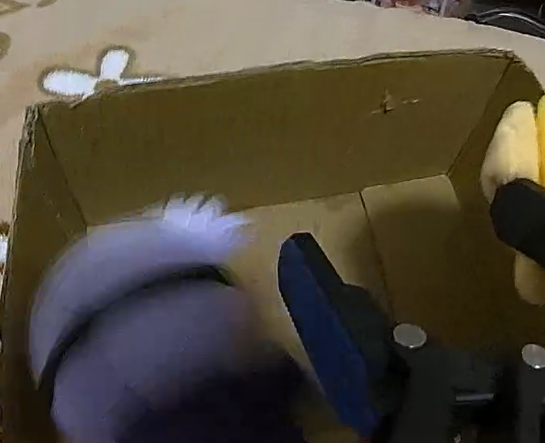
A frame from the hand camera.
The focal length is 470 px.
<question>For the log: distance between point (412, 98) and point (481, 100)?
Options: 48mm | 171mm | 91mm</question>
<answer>48mm</answer>
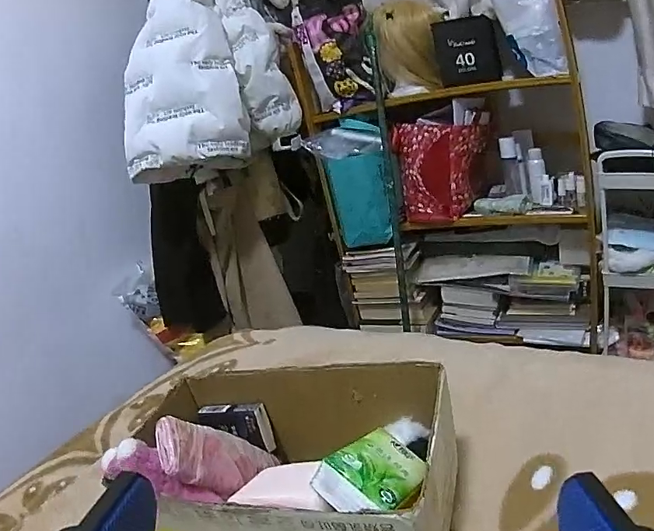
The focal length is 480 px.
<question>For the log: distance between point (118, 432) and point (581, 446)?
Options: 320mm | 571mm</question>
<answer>571mm</answer>
